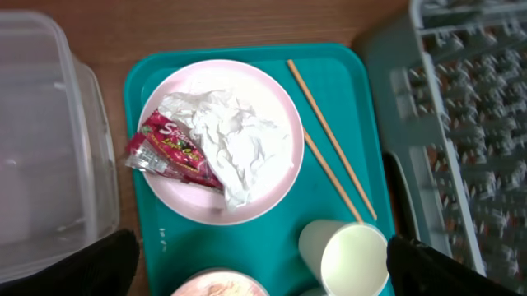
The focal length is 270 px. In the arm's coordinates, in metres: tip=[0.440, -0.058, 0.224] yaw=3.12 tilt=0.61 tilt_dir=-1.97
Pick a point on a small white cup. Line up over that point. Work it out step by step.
Small white cup: at (342, 247)
Spot straight below the gripper: (214, 197)
Gap right in the image: about 0.121 m
Gap up in the image: about -0.044 m
Image right, in the arm's axes = (cos(yaw), sin(yaw)) = (cos(3.12), sin(3.12)) = (-1.000, 0.022)
Image up, in the arm's axes = (-sin(yaw), cos(yaw)) = (-0.022, -1.000)
Move = gap right * image right + gap up * image up = 0.121 * (-1.000, 0.022) + (-0.044) * (-0.022, -1.000) = (-0.120, 0.047) m
Target = tip + move = (0.440, -0.058) + (-0.120, 0.047) = (0.320, -0.011) m
Length of the move = sqrt((-0.120)^2 + 0.047^2) = 0.129 m
Lined up already (within 0.02 m)? 0.129 >= 0.02, so no
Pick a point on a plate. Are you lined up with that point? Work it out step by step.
Plate: at (193, 201)
Spot straight below the gripper: (214, 197)
Gap right in the image: about -0.024 m
Gap up in the image: about -0.004 m
Image right, in the arm's axes = (cos(yaw), sin(yaw)) = (cos(3.12), sin(3.12)) = (-1.000, 0.022)
Image up, in the arm's axes = (-sin(yaw), cos(yaw)) = (-0.022, -1.000)
Move = gap right * image right + gap up * image up = -0.024 * (-1.000, 0.022) + (-0.004) * (-0.022, -1.000) = (0.024, 0.003) m
Target = tip + move = (0.440, -0.058) + (0.024, 0.003) = (0.464, -0.055) m
Length of the move = sqrt(0.024^2 + 0.003^2) = 0.024 m
Lined up (within 0.02 m)? 0.024 >= 0.02, so no
